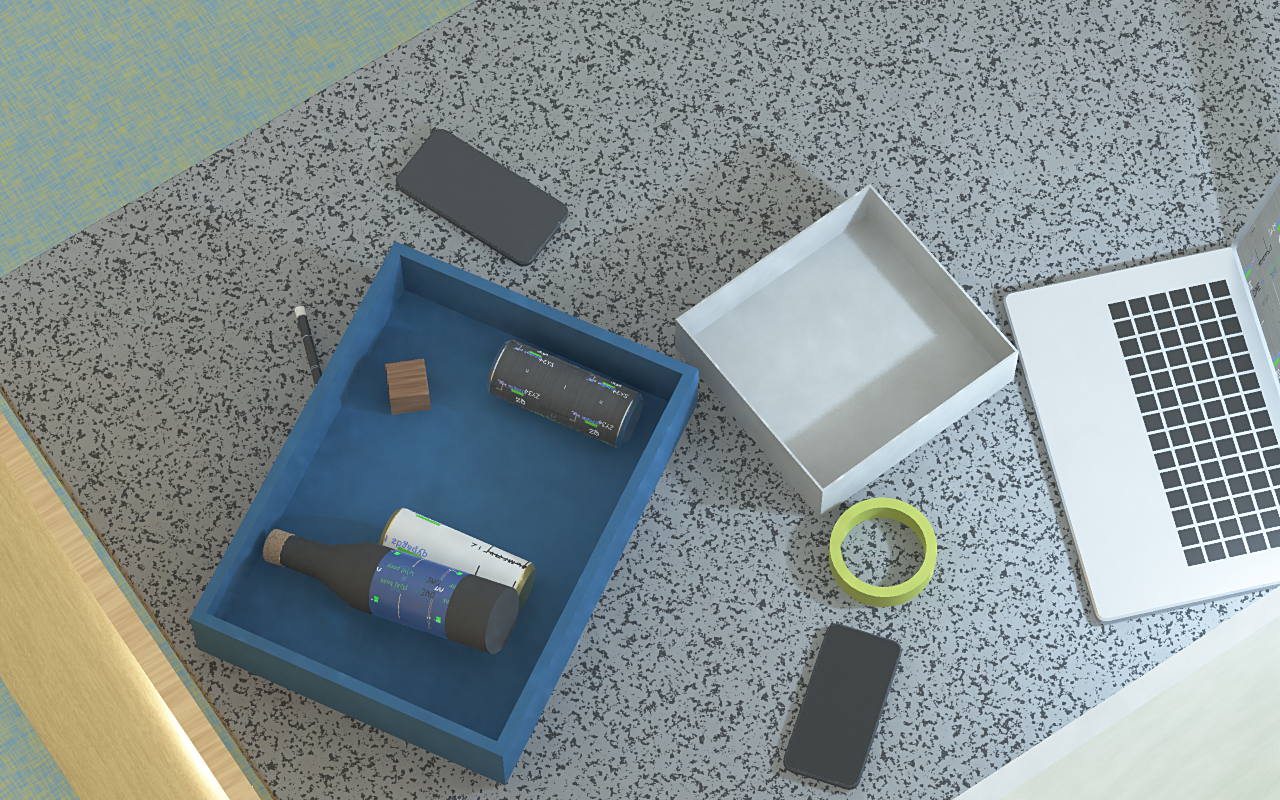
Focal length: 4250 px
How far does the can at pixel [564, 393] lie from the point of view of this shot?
3.77 metres.
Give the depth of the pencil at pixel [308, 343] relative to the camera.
3.84 metres.
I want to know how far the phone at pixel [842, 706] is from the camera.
3.70 metres.
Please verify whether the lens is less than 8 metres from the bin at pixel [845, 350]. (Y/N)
Y.
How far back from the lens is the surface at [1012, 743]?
3.70 metres.
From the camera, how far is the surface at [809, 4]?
4.00 metres.
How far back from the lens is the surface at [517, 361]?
3.78 metres.
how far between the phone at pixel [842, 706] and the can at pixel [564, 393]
0.37 metres.
